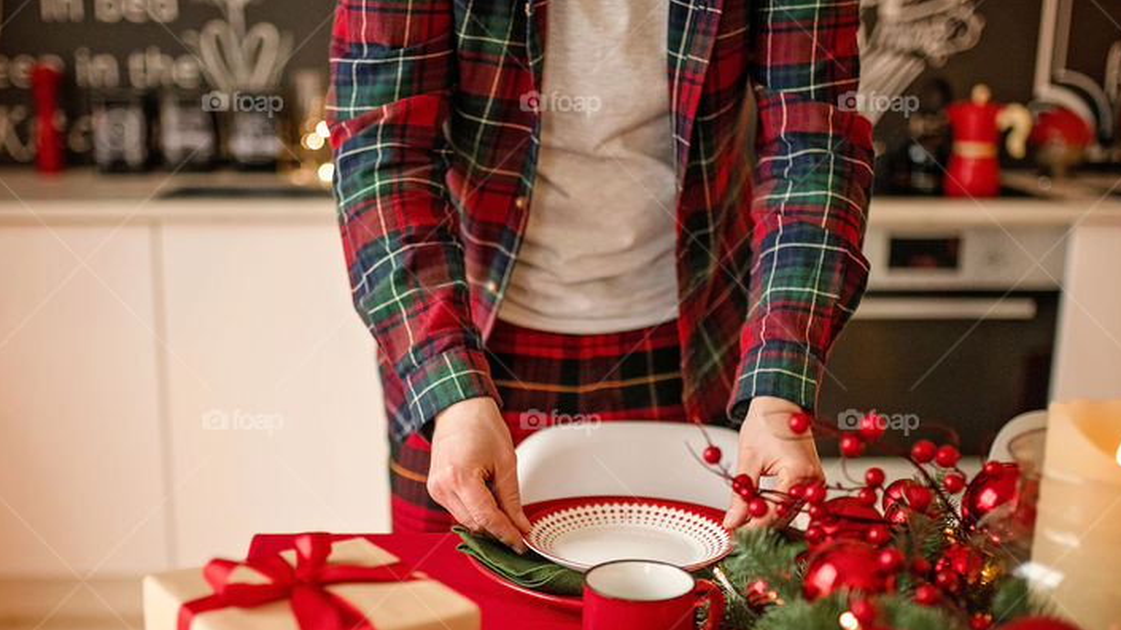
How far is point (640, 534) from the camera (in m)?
1.07
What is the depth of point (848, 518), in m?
0.85
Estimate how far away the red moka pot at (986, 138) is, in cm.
257.0
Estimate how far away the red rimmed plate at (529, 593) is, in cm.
95.7
